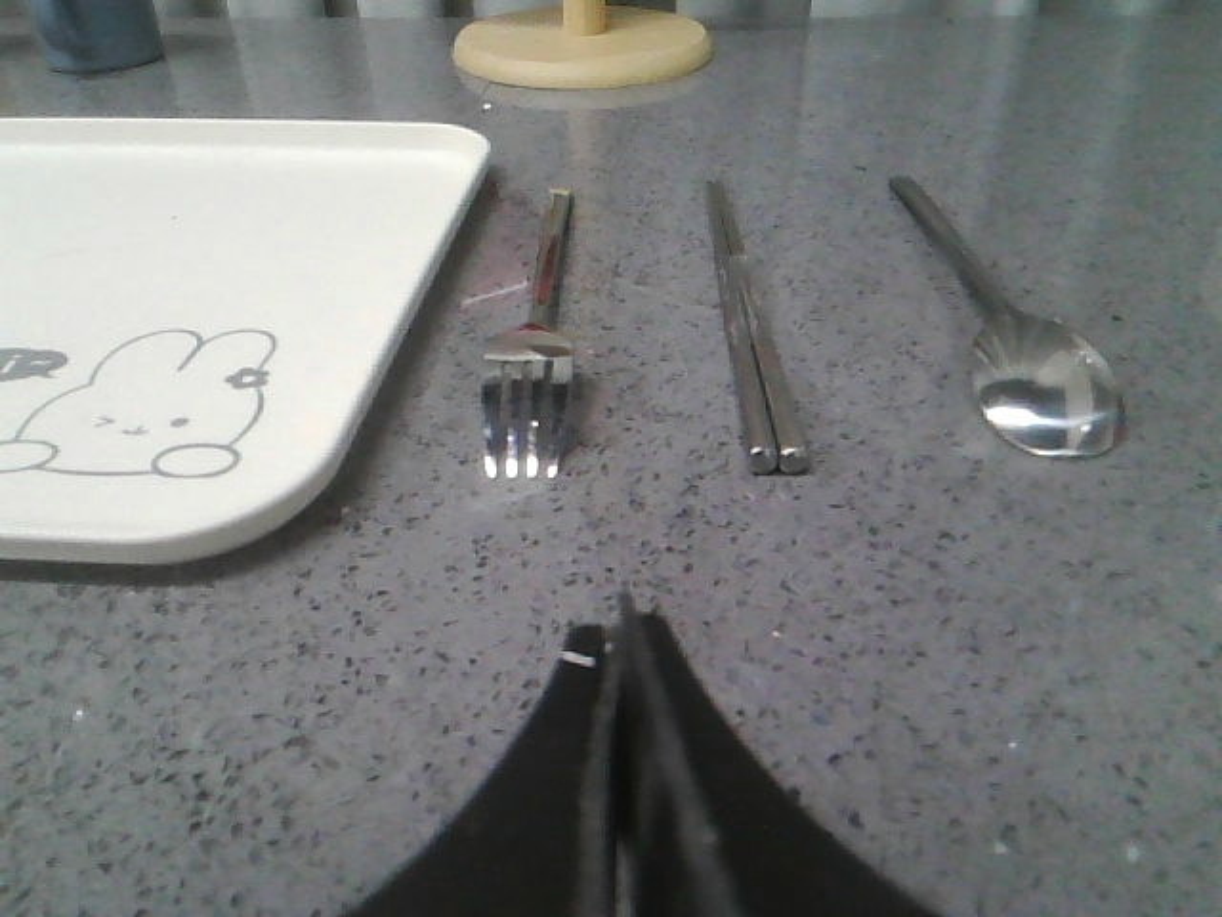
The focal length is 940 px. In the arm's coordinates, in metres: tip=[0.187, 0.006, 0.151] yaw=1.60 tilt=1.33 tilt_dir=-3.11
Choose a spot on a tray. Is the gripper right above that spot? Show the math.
Tray: at (218, 277)
Where the gripper would land: (644, 895)
Offset right in the picture ≈ -0.133 m
Offset up in the picture ≈ 0.210 m
Picture right, in the arm's axes = (cos(yaw), sin(yaw)) = (cos(1.60), sin(1.60)) = (-0.029, 1.000)
Picture up, in the arm's axes = (-sin(yaw), cos(yaw)) = (-1.000, -0.029)
Move = offset right × picture right + offset up × picture up = -0.133 × (-0.029, 1.000) + 0.210 × (-1.000, -0.029) = (-0.206, -0.139) m
Goal = tip + move = (0.187, 0.006) + (-0.206, -0.139) = (-0.019, -0.133) m
Length of the move = √((-0.206)² + (-0.139)²) = 0.249 m
Lined up (within 0.02 m)? 0.249 ≥ 0.02, so no
